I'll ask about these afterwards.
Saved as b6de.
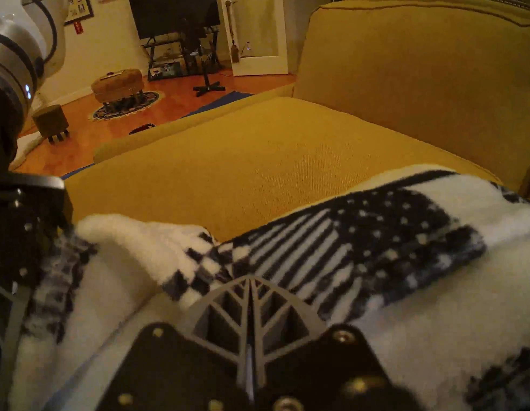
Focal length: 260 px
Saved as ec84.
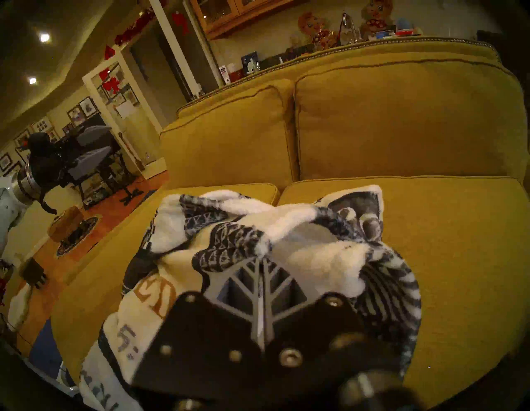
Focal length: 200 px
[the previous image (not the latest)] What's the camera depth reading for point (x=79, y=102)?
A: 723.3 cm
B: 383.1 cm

B

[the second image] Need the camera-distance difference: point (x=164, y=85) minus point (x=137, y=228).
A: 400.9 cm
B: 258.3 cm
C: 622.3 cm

B

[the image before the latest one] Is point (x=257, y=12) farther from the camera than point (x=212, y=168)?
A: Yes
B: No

A

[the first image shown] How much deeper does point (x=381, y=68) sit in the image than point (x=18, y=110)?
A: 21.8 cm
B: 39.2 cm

B

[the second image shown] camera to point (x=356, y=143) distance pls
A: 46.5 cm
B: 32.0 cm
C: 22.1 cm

A

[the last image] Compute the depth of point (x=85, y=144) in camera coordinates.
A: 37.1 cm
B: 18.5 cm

A

